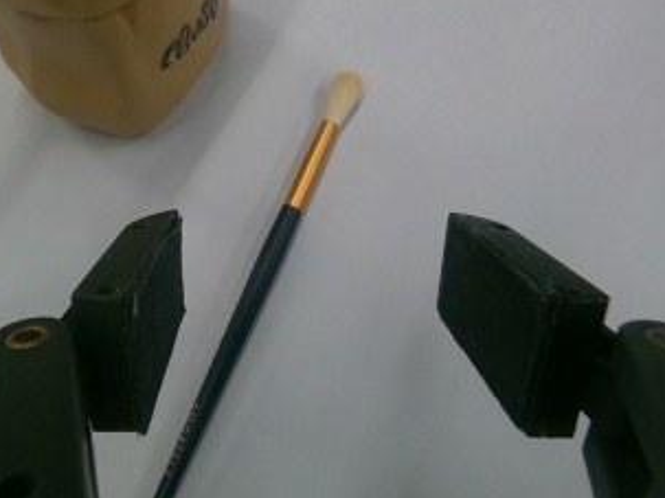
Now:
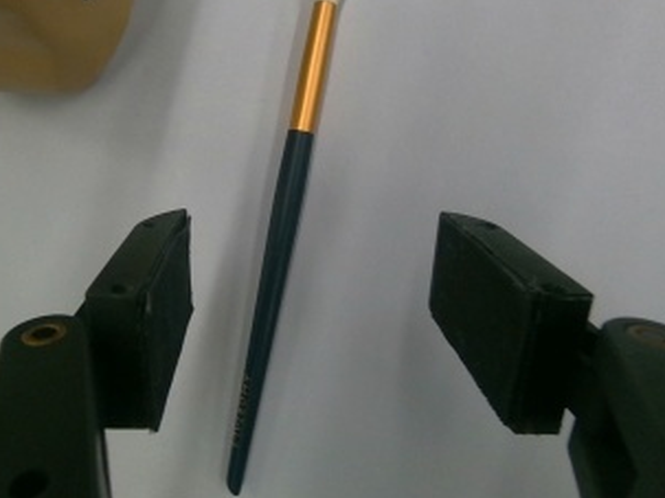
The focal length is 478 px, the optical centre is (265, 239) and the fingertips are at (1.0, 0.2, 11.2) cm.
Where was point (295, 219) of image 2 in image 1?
[275, 268]
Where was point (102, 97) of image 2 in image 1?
[144, 149]
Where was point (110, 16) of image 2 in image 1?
[175, 88]
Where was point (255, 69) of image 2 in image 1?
[268, 156]
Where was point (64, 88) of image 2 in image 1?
[121, 131]
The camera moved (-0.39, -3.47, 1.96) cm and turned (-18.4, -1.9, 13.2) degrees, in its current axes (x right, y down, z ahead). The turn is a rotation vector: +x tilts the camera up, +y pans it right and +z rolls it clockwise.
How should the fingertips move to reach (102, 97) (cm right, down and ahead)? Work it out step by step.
Match in image 1: (144, 149)
Lens distortion: small
Corrected for the turn = (144, 149) rotated by (18.4, 1.9, -13.2) degrees = (110, 10)
Parallax in y = 10 − 97 = -87 px
Pixels from centre = 10 − 239 = -229 px
Depth = (focal length × move down − pixels from centre × move ahead) ÷ parallax = (478 × (-3.47) − (-229) × 1.96) ÷ (-87) = (-1658.66 − (-448.84)) ÷ (-87) = -1209.82 ÷ (-87) = 13.9 cm
Right of the camera = (x − centre x) × depth ÷ focal length = (102 − 265) × 13.9 ÷ 478 = -4.7 cm
Down from the camera = (y − centre y) × depth ÷ focal length = (97 − 239) × 13.9 ÷ 478 = -4.1 cm
Offset = (right, down, depth) − fingertips = (-4.7, -4.1, 13.9) − (1.0, 0.2, 11.2) = (-5.7, -4.3, 2.7) cm
Between the fingers? no
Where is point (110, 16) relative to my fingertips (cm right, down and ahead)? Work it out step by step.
Match in image 1: (175, 88)
Lens distortion: small
Corrected for the turn = (175, 88) rotated by (18.4, 1.9, -13.2) degrees = (121, -75)
Parallax in y = -75 − 16 = -91 px
Pixels from centre = -75 − 239 = -314 px
Depth = (focal length × move down − pixels from centre × move ahead) ÷ parallax = (478 × (-3.47) − (-314) × 1.96) ÷ (-91) = (-1658.66 − (-615.44)) ÷ (-91) = -1043.22 ÷ (-91) = 11.5 cm
Right of the camera = (x − centre x) × depth ÷ focal length = (110 − 265) × 11.5 ÷ 478 = -3.7 cm
Down from the camera = (y − centre y) × depth ÷ focal length = (16 − 239) × 11.5 ÷ 478 = -5.4 cm
Offset = (right, down, depth) − fingertips = (-3.7, -5.4, 11.5) − (1.0, 0.2, 11.2) = (-4.7, -5.6, 0.3) cm
Between the fingers? no
